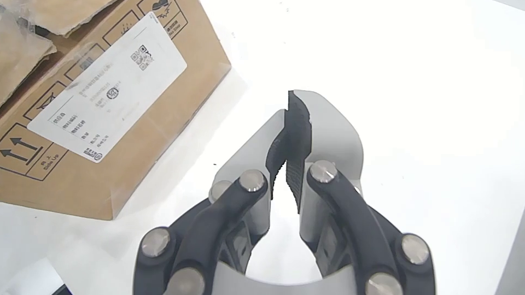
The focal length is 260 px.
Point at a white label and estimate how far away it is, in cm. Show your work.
Position in the image: (102, 104)
Edges: (61, 145), (169, 37)
Size in pixels = sqrt((169 - 61)^2 + (145 - 37)^2) = 153 px
True size: about 12.9 cm
Depth = focal length * true size / size in pixels = 260 * 12.9 / 153 = 21.9 cm
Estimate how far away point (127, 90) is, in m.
0.24
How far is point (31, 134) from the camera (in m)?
0.18
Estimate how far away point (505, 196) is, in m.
0.25
